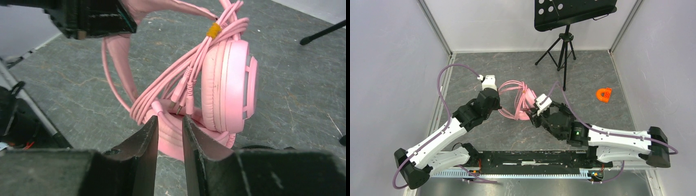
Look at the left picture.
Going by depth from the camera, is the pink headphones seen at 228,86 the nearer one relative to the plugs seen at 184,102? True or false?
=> True
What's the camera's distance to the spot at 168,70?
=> Estimated at 18.4 centimeters.
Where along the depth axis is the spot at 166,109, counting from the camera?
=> I'd estimate 19.3 centimeters.
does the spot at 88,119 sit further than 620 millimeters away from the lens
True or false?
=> False
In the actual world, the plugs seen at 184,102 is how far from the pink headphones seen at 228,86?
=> About 4.8 centimeters, straight-line.
